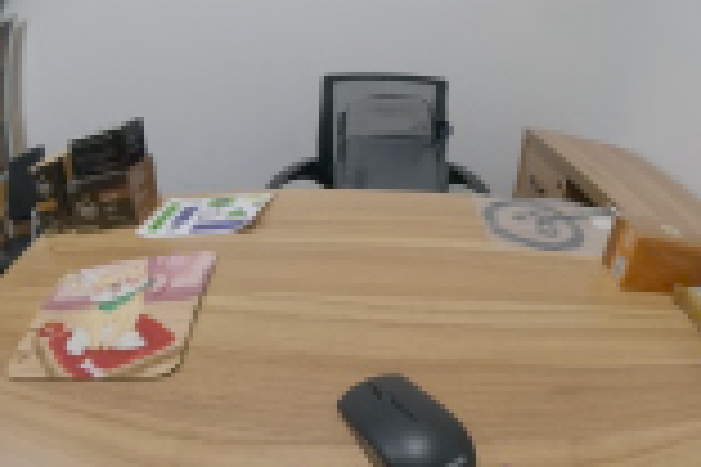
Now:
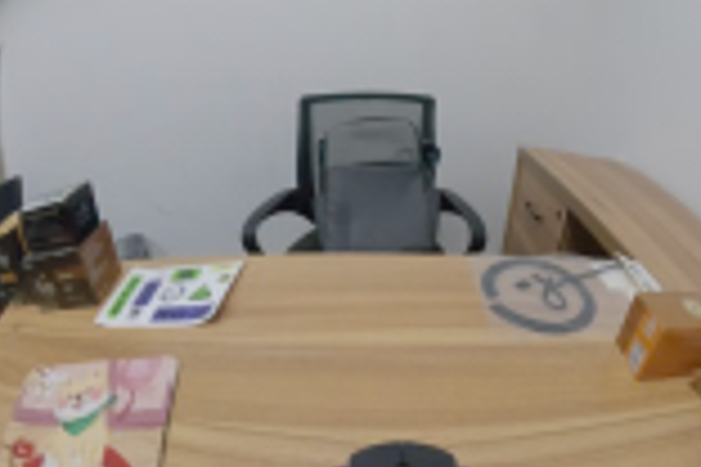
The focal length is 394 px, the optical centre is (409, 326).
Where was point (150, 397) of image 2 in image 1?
[187, 278]
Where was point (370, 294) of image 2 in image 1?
[386, 214]
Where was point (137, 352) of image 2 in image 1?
[176, 251]
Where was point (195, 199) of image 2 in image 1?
[215, 173]
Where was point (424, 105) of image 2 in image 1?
[438, 87]
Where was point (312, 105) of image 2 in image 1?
[333, 83]
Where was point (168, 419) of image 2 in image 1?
[203, 292]
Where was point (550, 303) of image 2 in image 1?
[543, 230]
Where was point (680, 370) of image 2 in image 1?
[661, 286]
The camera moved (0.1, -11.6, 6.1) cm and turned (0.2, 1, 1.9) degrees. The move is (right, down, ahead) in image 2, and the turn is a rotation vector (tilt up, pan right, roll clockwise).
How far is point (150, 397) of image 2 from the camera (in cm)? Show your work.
In image 1: (187, 278)
Lens distortion: too large to triangulate
Estimated depth ≈ 32.6 cm
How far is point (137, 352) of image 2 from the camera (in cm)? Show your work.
In image 1: (176, 251)
Lens distortion: too large to triangulate
Estimated depth ≈ 37.4 cm
